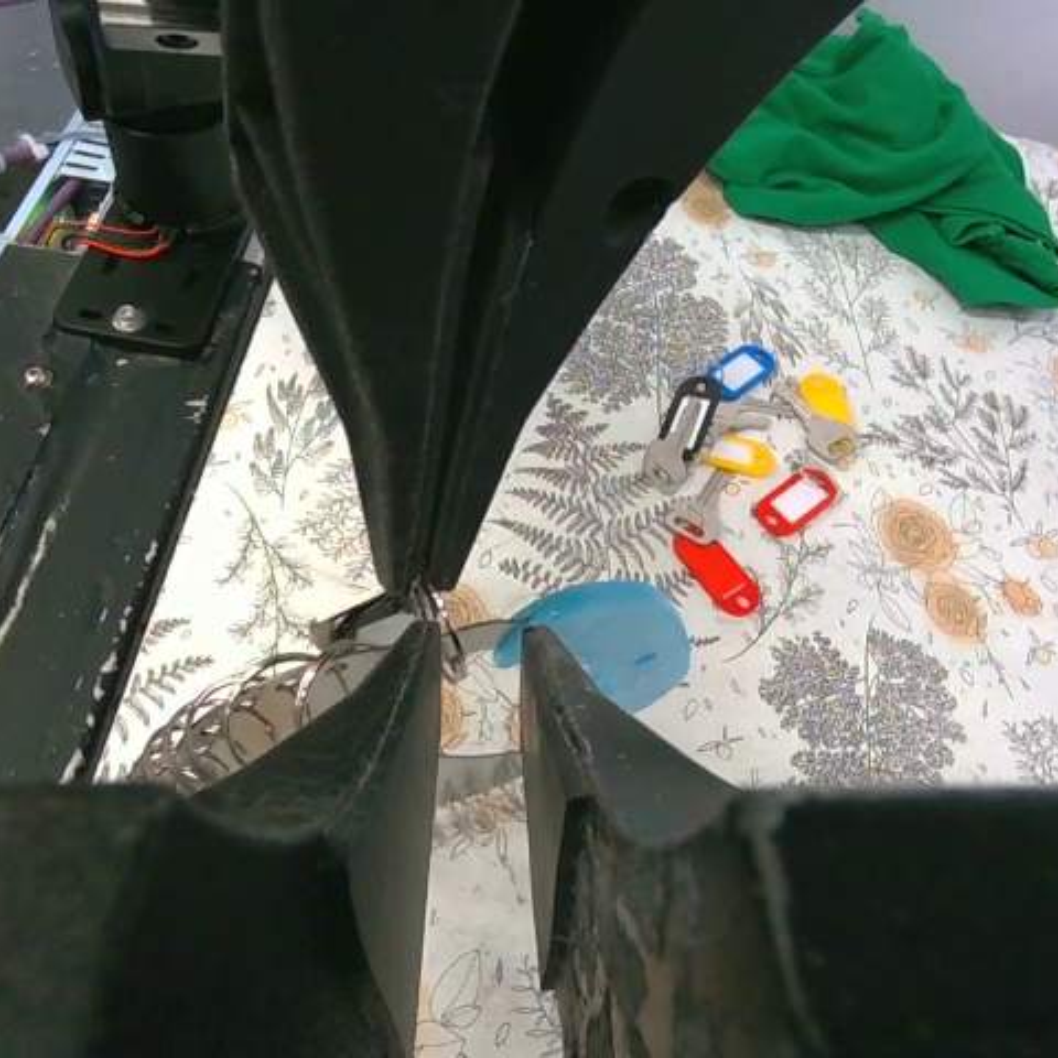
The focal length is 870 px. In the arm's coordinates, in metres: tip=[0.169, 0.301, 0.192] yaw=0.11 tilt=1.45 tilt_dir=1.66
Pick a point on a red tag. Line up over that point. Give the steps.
Red tag: pixel (713, 567)
Going straight down, the gripper lands at: (409, 873)
Error right in the image ≈ 0.129 m
Error up in the image ≈ 0.133 m
Image right, in the arm's axes = (cos(yaw), sin(yaw)) = (cos(0.11), sin(0.11)) = (0.994, 0.110)
Image up, in the arm's axes = (-sin(yaw), cos(yaw)) = (-0.110, 0.994)
Move = error right * image right + error up * image up = 0.129 * (0.994, 0.110) + 0.133 * (-0.110, 0.994) = (0.114, 0.146) m
Target = tip + move = (0.169, 0.301) + (0.114, 0.146) = (0.283, 0.447) m
Length of the move = sqrt(0.114^2 + 0.146^2) = 0.185 m
Already lined up (within 0.02 m)? 0.185 >= 0.02, so no
